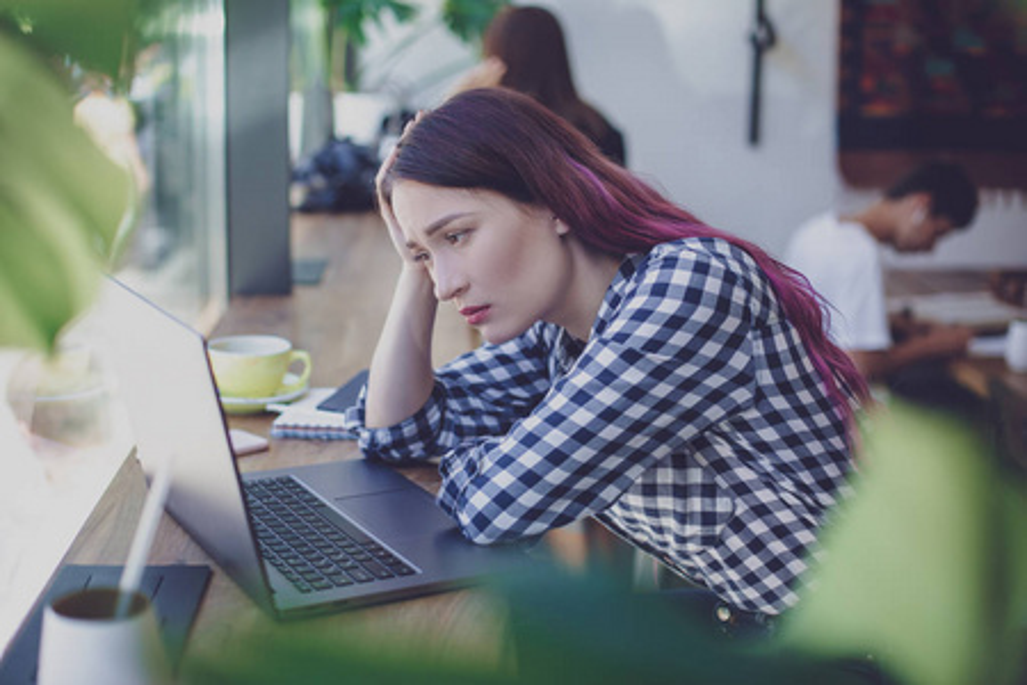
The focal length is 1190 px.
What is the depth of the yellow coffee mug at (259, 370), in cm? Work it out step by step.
Opposite edges: (211, 366), (311, 366)
Real size ≈ 12.8 cm
Apparent size = 311 - 211 = 100 px
Distance from the camera = focal length × real size / apparent size = 1190 × 12.8 / 100 = 152.3 cm
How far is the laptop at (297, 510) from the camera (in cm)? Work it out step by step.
Opposite edges: (100, 294), (502, 567)
Real size ≈ 41.4 cm
Apparent size = √((502 - 100)² + (567 - 294)²) = 486 px
Distance from the camera = focal length × real size / apparent size = 1190 × 41.4 / 486 = 101.4 cm
